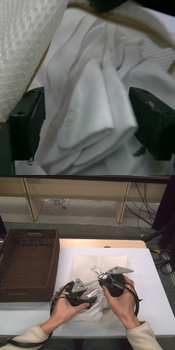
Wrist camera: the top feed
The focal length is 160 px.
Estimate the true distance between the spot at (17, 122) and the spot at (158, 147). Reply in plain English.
The real-world distance between the spot at (17, 122) and the spot at (158, 147) is approximately 2.4 inches.
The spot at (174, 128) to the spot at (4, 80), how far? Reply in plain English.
The spot at (174, 128) and the spot at (4, 80) sit about 3.2 inches from each other.
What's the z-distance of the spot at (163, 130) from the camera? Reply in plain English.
Along the camera's viewing axis, the spot at (163, 130) is 2.8 inches out.
